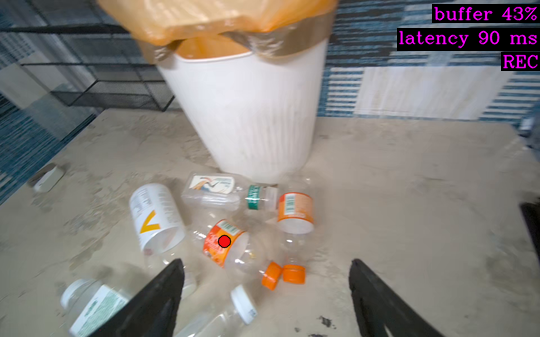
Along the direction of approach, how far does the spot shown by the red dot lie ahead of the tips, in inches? Approx. 5.2 inches.
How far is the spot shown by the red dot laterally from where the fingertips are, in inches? Left 2.3 inches.
